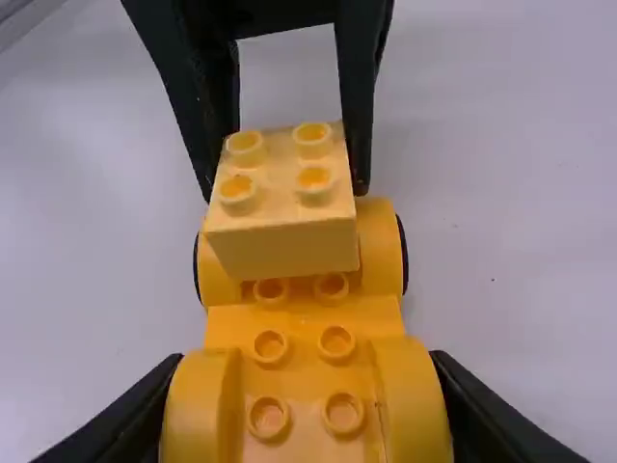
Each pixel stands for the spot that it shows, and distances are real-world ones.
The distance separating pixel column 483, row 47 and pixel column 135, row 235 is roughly 22 cm.
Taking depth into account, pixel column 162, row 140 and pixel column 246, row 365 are 15 cm apart.
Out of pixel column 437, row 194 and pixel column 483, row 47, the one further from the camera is pixel column 483, row 47.
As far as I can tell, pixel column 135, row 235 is 15 cm from the camera.
